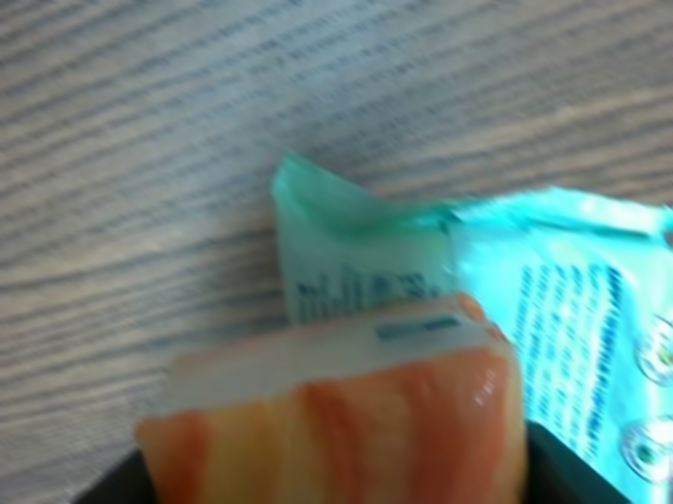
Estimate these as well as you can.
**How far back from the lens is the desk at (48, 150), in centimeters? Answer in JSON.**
{"value_cm": 19.2}

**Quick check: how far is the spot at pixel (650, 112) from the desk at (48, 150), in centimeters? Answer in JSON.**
{"value_cm": 21.3}

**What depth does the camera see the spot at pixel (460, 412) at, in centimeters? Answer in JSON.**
{"value_cm": 7.6}

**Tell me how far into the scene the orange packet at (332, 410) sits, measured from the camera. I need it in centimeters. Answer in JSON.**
{"value_cm": 7.6}

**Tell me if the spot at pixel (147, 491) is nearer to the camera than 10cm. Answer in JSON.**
{"value": true}

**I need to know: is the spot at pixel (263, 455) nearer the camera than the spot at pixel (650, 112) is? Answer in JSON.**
{"value": true}

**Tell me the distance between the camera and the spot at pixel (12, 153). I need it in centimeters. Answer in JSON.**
{"value_cm": 19.1}

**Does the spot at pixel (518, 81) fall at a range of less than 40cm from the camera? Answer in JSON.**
{"value": true}

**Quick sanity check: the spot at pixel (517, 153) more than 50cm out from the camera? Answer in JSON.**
{"value": false}

